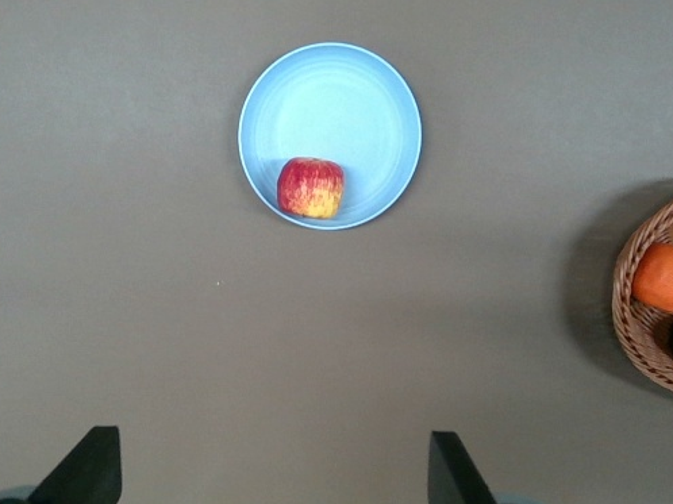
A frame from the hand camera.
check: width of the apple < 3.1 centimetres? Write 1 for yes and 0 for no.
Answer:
0
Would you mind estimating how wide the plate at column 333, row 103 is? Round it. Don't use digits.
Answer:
Twenty centimetres.
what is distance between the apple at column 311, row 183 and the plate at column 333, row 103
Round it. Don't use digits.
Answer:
Eleven centimetres.
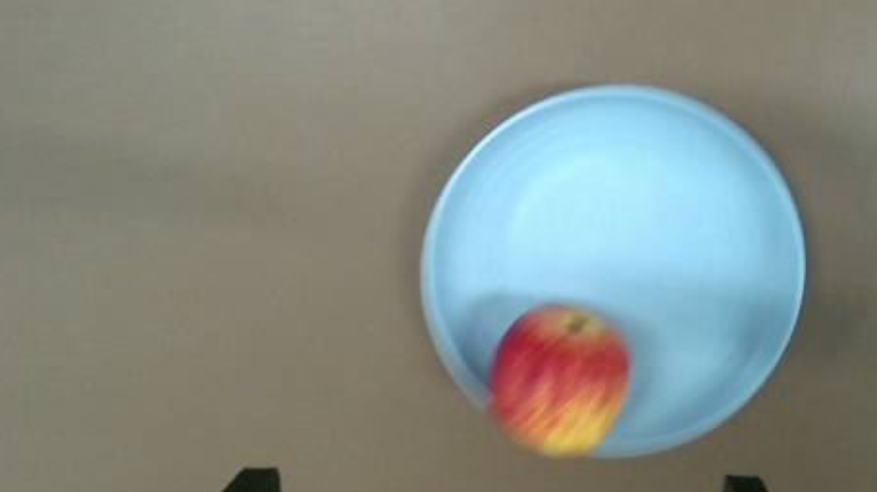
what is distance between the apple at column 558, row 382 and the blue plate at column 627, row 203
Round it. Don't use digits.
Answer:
Ten centimetres.
